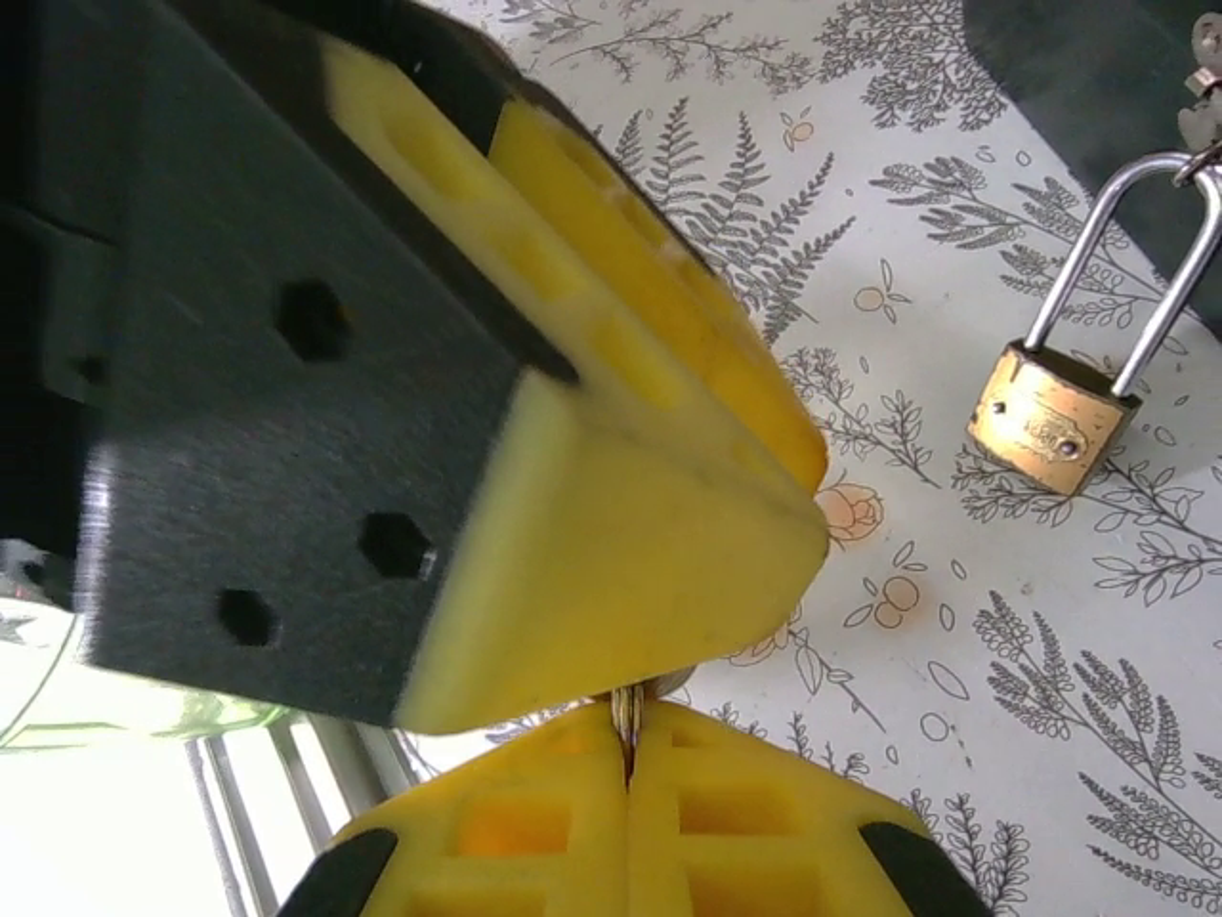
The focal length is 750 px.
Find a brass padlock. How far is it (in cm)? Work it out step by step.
Pixel: (1051, 415)
Endpoints: (1057, 281), (1160, 343)
Span in the image = √((1160 - 1057)² + (343 - 281)²) = 120 px
True span ≈ 2.5 cm
Depth = focal length × true span / span in the image = 750 × 2.5 / 120 = 15.6 cm
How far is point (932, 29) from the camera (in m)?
0.244
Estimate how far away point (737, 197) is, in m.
0.257
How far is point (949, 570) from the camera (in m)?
0.185
